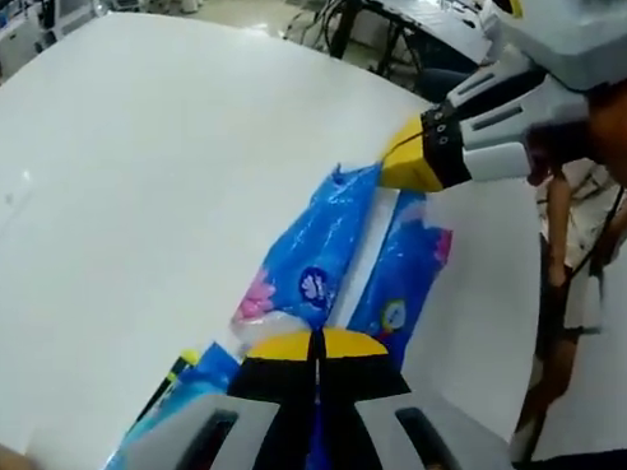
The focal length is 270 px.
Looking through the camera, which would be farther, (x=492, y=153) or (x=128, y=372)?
(x=128, y=372)

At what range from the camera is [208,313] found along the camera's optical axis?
17.3cm

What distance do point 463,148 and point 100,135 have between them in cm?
34.5

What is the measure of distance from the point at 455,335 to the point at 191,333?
20.7 cm

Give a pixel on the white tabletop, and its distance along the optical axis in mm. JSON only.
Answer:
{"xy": [117, 186], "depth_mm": 201}

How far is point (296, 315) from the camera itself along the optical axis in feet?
0.395

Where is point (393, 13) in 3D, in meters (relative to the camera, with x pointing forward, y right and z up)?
(0.318, 0.132, 0.363)

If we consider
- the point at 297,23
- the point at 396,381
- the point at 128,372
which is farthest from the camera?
the point at 297,23

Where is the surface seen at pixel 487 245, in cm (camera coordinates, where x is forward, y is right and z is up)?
(24.8, 18.7, -1.5)

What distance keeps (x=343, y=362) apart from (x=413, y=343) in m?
0.135

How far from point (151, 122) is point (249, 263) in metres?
0.202

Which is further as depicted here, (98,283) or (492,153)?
(98,283)

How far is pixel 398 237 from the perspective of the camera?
141 mm

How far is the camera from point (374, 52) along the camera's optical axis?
2.023m

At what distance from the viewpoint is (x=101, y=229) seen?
0.180 m

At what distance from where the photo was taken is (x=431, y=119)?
133 mm

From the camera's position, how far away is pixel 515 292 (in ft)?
0.742

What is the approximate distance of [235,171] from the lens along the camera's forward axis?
0.762 feet
